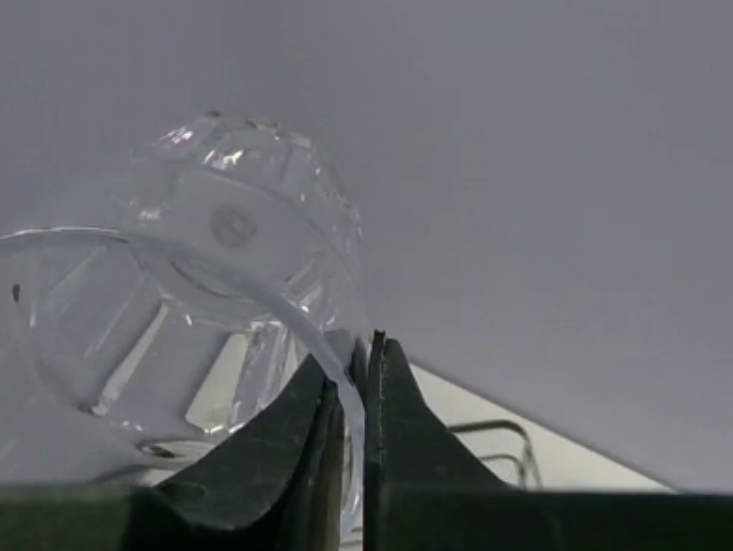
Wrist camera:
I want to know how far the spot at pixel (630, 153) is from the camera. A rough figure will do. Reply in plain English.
553 mm or so.
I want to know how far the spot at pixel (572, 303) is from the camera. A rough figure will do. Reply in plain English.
676 mm or so.
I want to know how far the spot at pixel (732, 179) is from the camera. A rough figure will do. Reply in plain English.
504 mm or so.
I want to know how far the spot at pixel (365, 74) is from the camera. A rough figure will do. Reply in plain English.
734 mm or so.
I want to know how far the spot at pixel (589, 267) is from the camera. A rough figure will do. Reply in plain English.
641 mm or so.
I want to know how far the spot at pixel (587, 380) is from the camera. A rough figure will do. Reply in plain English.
711 mm or so.
